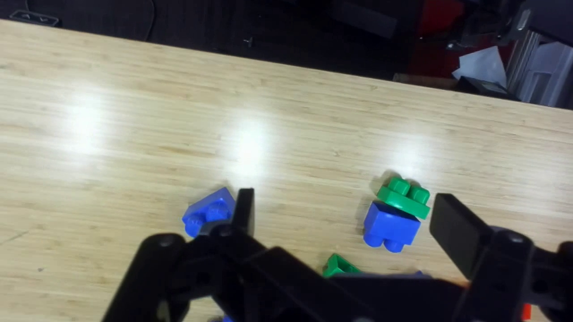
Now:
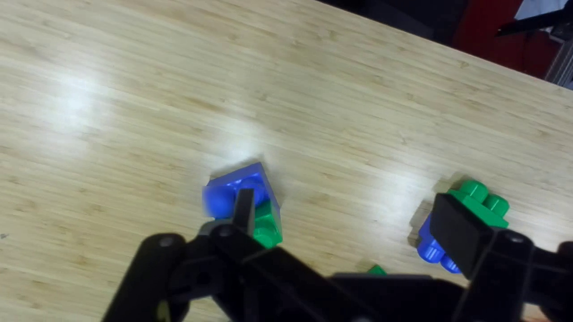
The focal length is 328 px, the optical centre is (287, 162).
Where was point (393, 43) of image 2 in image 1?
[312, 80]
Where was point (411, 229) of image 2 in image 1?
[357, 221]
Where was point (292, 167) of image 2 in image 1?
[252, 187]
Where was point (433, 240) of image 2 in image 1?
[372, 229]
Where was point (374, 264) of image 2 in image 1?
[332, 253]
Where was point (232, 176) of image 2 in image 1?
[205, 201]
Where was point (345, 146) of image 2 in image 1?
[290, 165]
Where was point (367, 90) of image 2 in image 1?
[299, 119]
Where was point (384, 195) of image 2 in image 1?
[330, 198]
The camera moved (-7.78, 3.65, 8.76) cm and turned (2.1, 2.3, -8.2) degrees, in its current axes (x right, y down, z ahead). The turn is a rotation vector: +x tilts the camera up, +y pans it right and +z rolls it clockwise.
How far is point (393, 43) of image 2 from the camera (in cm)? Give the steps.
In image 1: (312, 80)
Lens distortion: small
Without the rotation = (312, 80) rotated by (-2.1, -2.3, 8.2) degrees = (309, 96)
Shift in x = 309 - 393 = -84 px
Pixels from centre = 309 - 287 = 22 px
Depth = (focal length * move right - pixels from centre * move ahead) / shift = (328 * (-7.78) - 22 * 8.76) / (-84) = (-2551.84 - 192.72) / (-84) = -2744.56 / (-84) = 32.7 cm
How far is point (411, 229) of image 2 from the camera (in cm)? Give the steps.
In image 1: (357, 221)
Lens distortion: small
Without the rotation = (357, 221) rotated by (-2.1, -2.3, 8.2) degrees = (334, 241)
Shift in x = 334 - 411 = -77 px
Pixels from centre = 334 - 287 = 47 px
Depth = (focal length * move right - pixels from centre * move ahead) / shift = (328 * (-7.78) - 47 * 8.76) / (-77) = (-2551.84 - 411.72) / (-77) = -2963.56 / (-77) = 38.5 cm
